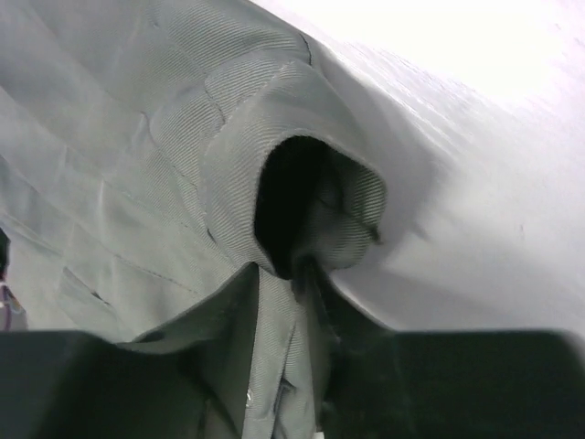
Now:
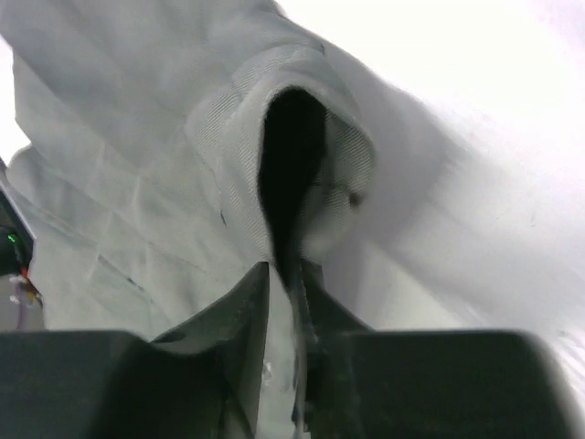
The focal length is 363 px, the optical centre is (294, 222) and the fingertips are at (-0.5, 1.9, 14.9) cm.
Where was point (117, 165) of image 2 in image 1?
[80, 169]
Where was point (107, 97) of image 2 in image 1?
[64, 94]
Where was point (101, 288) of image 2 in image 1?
[68, 301]
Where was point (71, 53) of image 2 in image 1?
[20, 43]
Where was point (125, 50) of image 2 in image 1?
[73, 36]
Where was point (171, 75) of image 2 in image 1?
[122, 62]
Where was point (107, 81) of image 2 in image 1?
[61, 75]
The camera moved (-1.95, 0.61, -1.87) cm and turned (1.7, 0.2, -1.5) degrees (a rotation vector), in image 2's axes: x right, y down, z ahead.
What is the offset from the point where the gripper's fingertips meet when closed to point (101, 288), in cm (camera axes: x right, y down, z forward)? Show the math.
In image 1: (68, 301)
Lens distortion: small
Without the rotation = (68, 301) rotated by (-1.7, -0.2, 1.5) degrees = (63, 307)
Parallax in x = 63 − 101 = -38 px
Pixels from centre = 63 − 294 = -231 px
Depth = (focal length × move right − pixels from centre × move ahead) ÷ parallax = (363 × (-1.95) − (-231) × (-1.87)) ÷ (-38) = (-707.85 − 431.97) ÷ (-38) = -1139.82 ÷ (-38) = 30.0 cm
Right of the camera ≈ -16.2 cm
Down from the camera ≈ 5.5 cm
From the fingertips = (right, down, depth) − fingertips = (-16.2, 5.5, 30.0) − (-0.5, 1.9, 14.9) = (-15.7, 3.6, 15.1) cm
If I closed now, would that point be between the fingertips? no
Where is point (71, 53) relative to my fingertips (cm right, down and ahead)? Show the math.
In image 1: (20, 43)
Lens distortion: small
Without the rotation = (20, 43) rotated by (-1.7, -0.2, 1.5) degrees = (27, 49)
Parallax in x = 27 − 71 = -44 px
Pixels from centre = 27 − 294 = -267 px
Depth = (focal length × move right − pixels from centre × move ahead) ÷ parallax = (363 × (-1.95) − (-267) × (-1.87)) ÷ (-44) = (-707.85 − 499.29) ÷ (-44) = -1207.14 ÷ (-44) = 27.4 cm
Right of the camera ≈ -17.0 cm
Down from the camera ≈ -13.0 cm
From the fingertips = (right, down, depth) − fingertips = (-17.0, -13.0, 27.4) − (-0.5, 1.9, 14.9) = (-16.5, -14.9, 12.5) cm
If I closed now, would that point be between the fingertips? no
